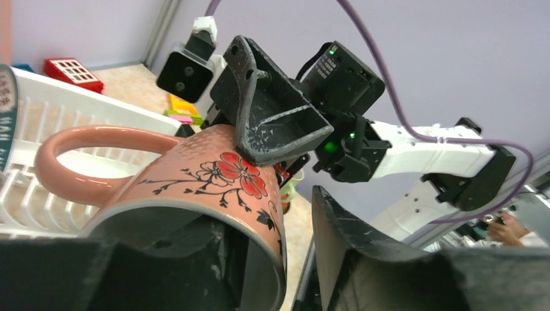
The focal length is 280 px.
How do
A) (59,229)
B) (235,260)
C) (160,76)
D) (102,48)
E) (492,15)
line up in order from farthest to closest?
1. (102,48)
2. (492,15)
3. (59,229)
4. (160,76)
5. (235,260)

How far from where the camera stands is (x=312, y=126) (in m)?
0.190

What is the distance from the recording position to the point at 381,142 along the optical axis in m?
0.335

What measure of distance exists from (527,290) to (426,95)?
75.5 centimetres

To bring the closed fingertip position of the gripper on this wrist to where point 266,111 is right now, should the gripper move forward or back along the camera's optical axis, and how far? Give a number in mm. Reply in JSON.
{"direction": "forward", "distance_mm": 31}

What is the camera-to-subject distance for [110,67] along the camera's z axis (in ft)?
2.482

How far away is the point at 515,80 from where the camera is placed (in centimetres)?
62.9

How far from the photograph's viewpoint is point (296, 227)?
0.741 m

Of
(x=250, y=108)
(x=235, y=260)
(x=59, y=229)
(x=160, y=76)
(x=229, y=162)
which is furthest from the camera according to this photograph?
(x=59, y=229)

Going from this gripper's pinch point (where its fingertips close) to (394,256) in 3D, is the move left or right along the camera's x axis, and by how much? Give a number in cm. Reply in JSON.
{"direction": "right", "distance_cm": 1.7}

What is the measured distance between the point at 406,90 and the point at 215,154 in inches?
26.99

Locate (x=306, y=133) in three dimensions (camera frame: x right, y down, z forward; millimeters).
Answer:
(18, -15, 191)

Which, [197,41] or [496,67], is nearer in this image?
[197,41]

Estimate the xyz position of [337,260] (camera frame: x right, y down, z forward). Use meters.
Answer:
(0.015, 0.028, 0.075)

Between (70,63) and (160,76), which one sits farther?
(70,63)

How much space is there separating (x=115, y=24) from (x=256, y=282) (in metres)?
0.797

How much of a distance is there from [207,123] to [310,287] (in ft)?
1.595

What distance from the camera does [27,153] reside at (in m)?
0.451

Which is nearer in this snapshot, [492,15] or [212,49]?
[212,49]

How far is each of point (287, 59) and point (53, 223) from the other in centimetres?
63.2

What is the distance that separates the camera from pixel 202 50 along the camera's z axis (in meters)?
0.253

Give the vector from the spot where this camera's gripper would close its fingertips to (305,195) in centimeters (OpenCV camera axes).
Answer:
(8.5, 11.5, 78.1)

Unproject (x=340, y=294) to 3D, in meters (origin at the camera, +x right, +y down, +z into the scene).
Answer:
(0.016, 0.036, 0.071)

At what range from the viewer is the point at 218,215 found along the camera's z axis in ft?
0.306

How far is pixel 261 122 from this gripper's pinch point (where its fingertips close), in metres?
0.042

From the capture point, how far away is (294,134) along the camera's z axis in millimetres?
179
